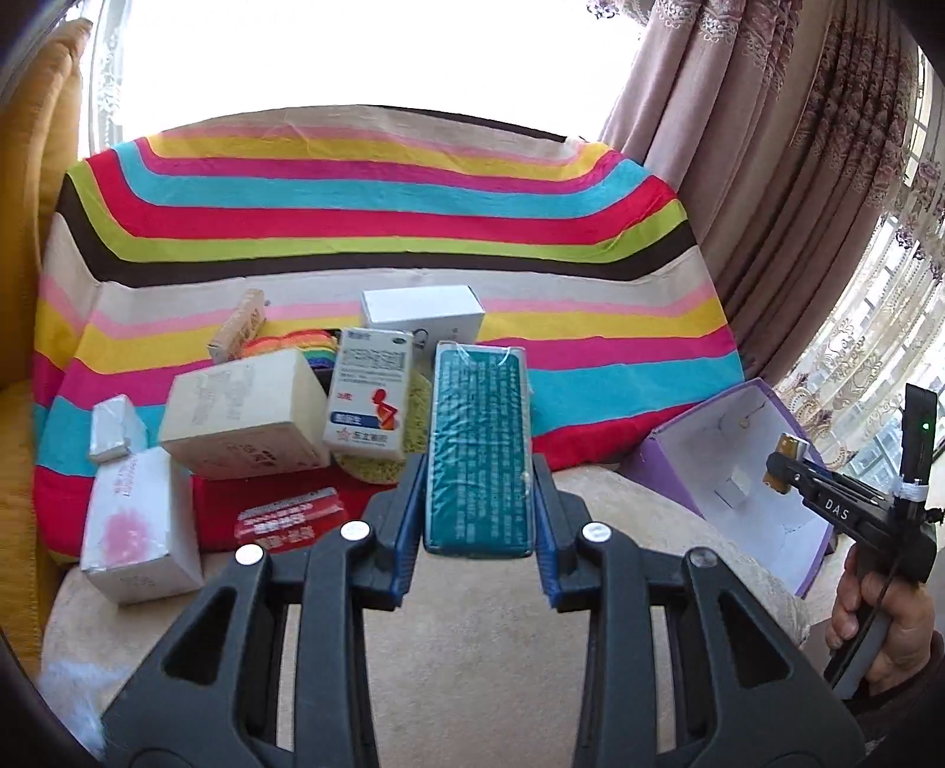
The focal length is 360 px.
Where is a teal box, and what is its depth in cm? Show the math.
Position in the image: (478, 448)
Edges: (427, 449), (530, 452)
Size in the image = sqrt((530 - 427)^2 + (452 - 449)^2) = 103 px
Physical size: about 2.9 cm
Distance = focal length * physical size / size in the image = 360 * 2.9 / 103 = 10.1 cm
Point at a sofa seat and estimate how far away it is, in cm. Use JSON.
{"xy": [472, 650], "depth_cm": 11.8}
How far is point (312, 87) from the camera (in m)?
0.433
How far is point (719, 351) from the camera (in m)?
0.447
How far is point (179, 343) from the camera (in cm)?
24.6
